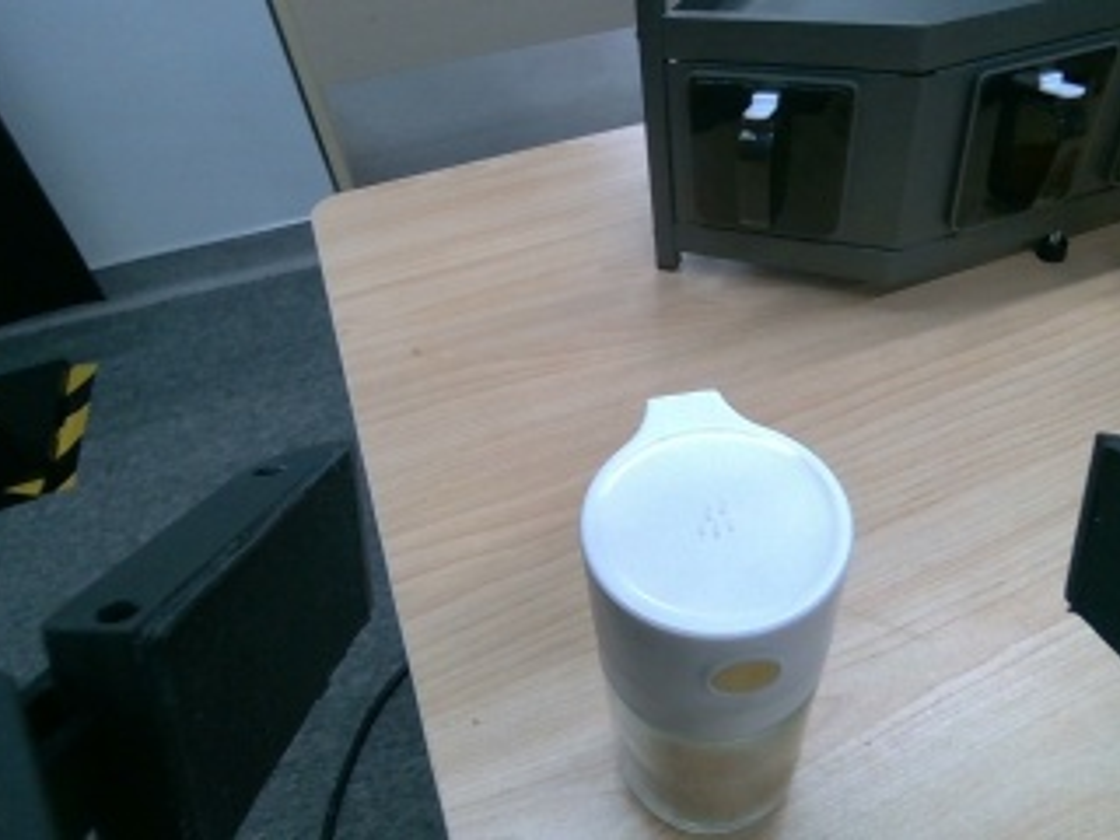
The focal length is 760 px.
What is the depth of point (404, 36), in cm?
153.2
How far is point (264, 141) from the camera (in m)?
1.88
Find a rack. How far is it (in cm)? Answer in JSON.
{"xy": [946, 159], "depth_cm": 45.6}
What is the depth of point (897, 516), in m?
0.39
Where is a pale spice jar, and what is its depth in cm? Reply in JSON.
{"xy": [712, 607], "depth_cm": 19.3}
